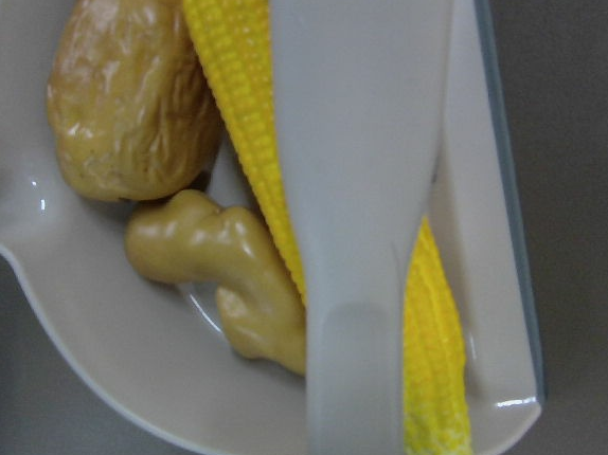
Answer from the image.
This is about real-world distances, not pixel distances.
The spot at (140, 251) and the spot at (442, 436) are 13.4 cm apart.
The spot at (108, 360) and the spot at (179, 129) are 9.6 cm apart.
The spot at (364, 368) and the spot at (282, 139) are 5.6 cm apart.
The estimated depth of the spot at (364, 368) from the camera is 10.5 cm.
